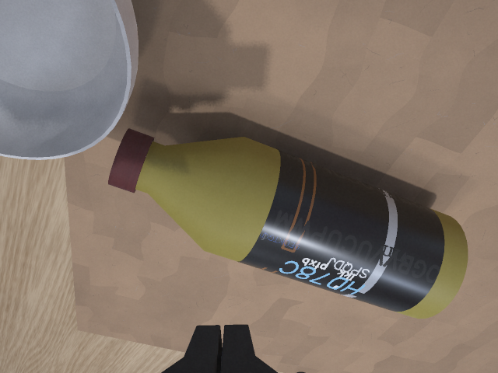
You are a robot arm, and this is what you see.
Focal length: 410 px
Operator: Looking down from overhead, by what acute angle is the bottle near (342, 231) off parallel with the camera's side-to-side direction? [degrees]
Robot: 22°.
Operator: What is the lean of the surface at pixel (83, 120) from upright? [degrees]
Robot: 27°.
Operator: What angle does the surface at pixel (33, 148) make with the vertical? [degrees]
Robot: 3°.
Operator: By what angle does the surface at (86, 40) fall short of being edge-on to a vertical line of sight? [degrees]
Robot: 90°.
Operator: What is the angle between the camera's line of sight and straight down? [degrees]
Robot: 45°.
